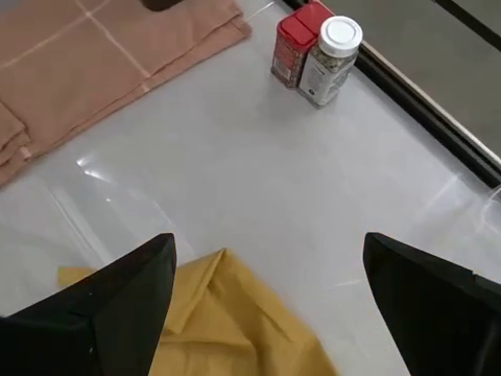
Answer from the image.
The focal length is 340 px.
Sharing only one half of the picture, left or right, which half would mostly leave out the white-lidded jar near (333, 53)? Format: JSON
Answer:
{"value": "left"}
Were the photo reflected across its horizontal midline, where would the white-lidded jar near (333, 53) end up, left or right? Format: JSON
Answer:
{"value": "right"}
